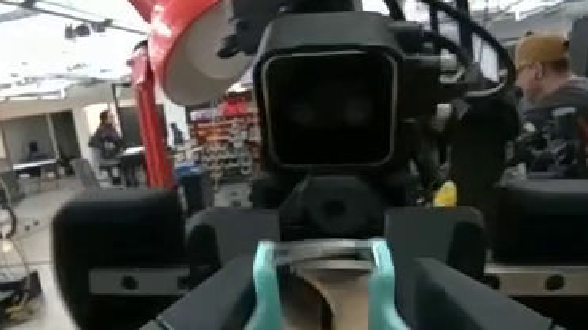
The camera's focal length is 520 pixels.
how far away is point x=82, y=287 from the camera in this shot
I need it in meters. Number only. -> 0.176
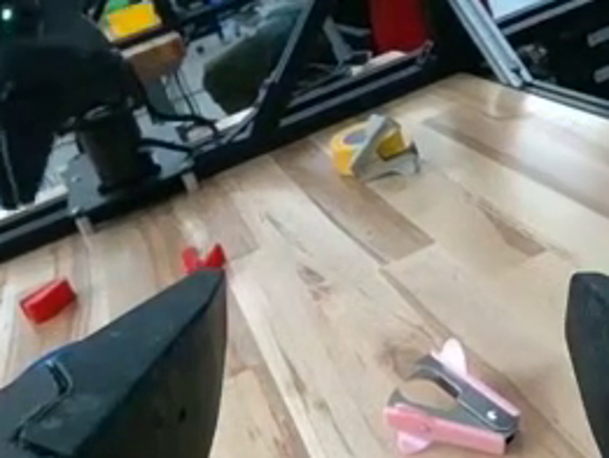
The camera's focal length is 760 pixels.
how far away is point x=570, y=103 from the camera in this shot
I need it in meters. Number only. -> 0.638
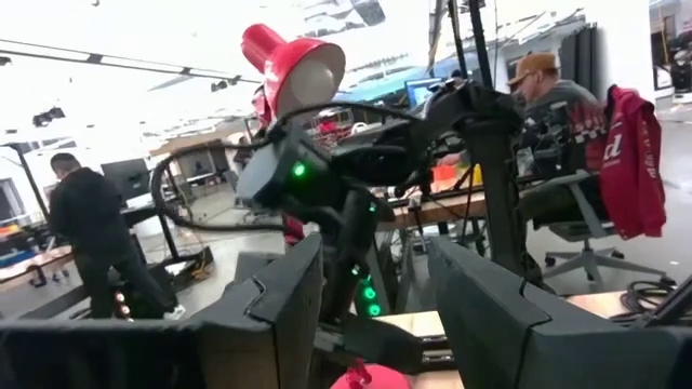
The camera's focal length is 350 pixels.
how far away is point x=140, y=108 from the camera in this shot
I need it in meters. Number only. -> 4.537
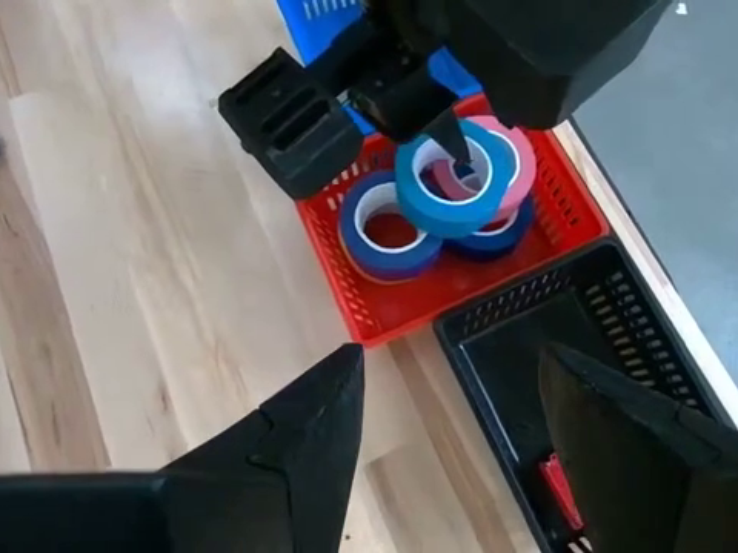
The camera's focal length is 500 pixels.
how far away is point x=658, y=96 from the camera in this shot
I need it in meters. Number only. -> 1.292
